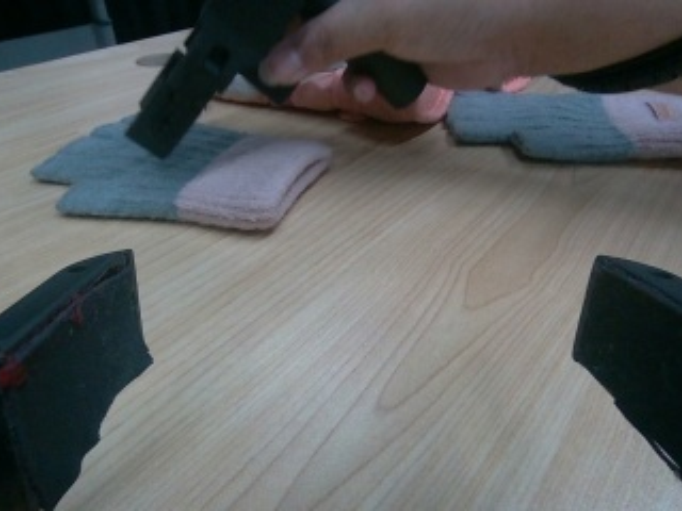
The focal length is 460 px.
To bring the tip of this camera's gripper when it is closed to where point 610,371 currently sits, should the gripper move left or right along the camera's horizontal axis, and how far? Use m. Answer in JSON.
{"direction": "right", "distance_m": 0.046}

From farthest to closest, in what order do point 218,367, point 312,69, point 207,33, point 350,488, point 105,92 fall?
point 105,92, point 312,69, point 207,33, point 218,367, point 350,488

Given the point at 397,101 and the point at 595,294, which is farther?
the point at 397,101

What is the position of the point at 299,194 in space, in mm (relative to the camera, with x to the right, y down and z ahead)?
(-23, -32, 246)

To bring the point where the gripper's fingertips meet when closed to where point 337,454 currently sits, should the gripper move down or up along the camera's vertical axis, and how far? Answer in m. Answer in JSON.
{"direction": "down", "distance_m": 0.050}

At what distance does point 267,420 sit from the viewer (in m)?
0.141

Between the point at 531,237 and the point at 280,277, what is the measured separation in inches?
4.69

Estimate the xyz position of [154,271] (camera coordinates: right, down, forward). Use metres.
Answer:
(-0.080, 0.007, 0.195)

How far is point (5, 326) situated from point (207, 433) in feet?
0.284

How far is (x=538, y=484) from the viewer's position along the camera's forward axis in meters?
0.129

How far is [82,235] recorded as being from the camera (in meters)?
0.214

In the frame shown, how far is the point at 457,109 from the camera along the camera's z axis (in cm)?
31.9

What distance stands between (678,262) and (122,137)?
0.985 feet

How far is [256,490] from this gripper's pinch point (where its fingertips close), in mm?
63

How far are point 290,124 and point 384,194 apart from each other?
11.1cm

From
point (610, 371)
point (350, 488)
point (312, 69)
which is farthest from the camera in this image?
point (312, 69)

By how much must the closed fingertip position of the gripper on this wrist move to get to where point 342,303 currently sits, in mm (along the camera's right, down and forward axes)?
(-3, 11, 69)

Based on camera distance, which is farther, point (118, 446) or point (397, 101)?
point (397, 101)

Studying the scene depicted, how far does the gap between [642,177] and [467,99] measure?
0.122 m

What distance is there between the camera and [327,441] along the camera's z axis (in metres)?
0.137

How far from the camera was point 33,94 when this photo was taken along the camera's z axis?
36.6 cm

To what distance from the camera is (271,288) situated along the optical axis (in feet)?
0.619

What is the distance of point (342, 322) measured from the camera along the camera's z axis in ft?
0.574

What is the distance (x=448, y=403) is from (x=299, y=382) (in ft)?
0.158

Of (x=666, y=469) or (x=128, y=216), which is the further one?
(x=128, y=216)

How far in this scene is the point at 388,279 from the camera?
195 mm

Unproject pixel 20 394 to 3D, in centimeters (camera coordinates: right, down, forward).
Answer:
(-4.2, 1.8, 5.8)
